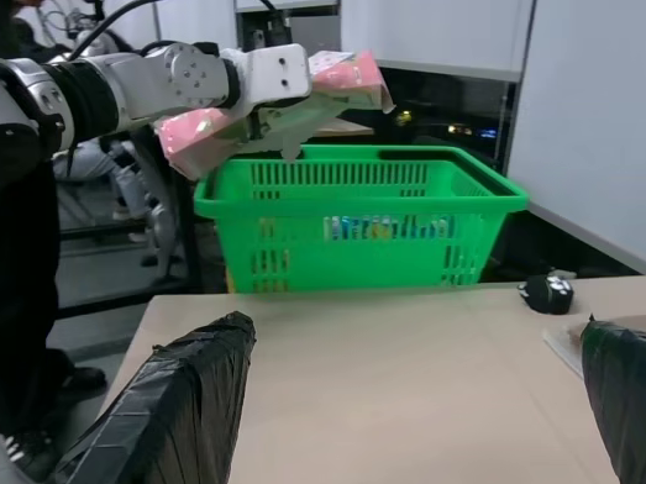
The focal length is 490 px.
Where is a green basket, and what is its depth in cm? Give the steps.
Location: (405, 221)
Opposite edges: (217, 221), (520, 210)
Apparent size = √((520 - 217)² + (221 - 210)²) = 303 px
Physical size ≈ 36.9 cm
Depth = focal length · physical size / apparent size = 490 · 36.9 / 303 = 59.7 cm
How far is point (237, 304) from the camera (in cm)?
58.8
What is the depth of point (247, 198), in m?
0.77
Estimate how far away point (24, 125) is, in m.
0.31
